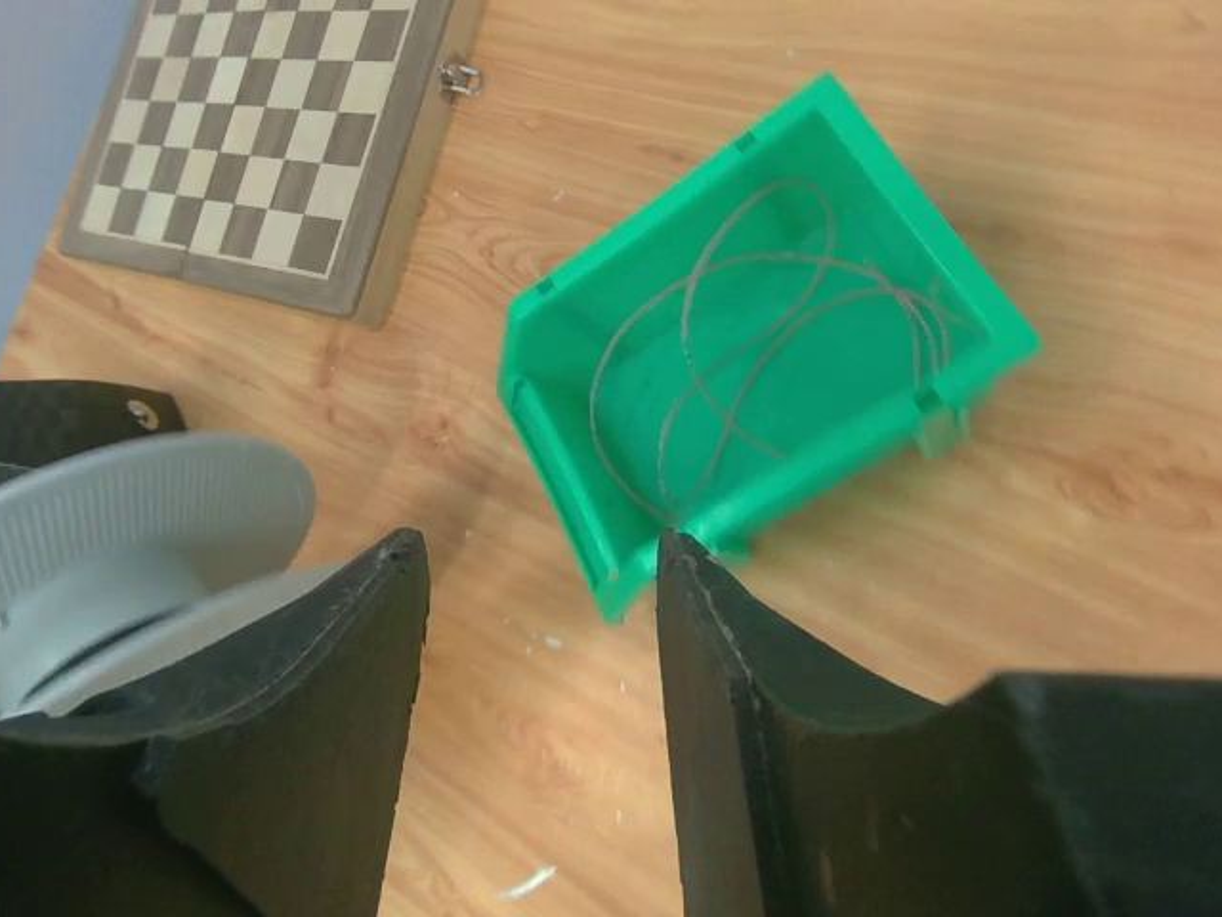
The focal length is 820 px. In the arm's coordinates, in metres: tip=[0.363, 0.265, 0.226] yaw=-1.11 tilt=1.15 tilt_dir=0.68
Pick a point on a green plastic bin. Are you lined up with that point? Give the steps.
Green plastic bin: pixel (839, 396)
Spot straight below the gripper: (783, 599)
Offset right in the picture ≈ 0.029 m
Offset up in the picture ≈ 0.081 m
Picture right, in the arm's axes = (cos(yaw), sin(yaw)) = (cos(-1.11), sin(-1.11)) = (0.445, -0.896)
Picture up, in the arm's axes = (-sin(yaw), cos(yaw)) = (0.896, 0.445)
Move = offset right × picture right + offset up × picture up = 0.029 × (0.445, -0.896) + 0.081 × (0.896, 0.445) = (0.085, 0.010) m
Target = tip + move = (0.363, 0.265) + (0.085, 0.010) = (0.448, 0.275) m
Length of the move = √(0.085² + 0.010²) = 0.086 m
Lined up (within 0.02 m)? 0.086 ≥ 0.02, so no
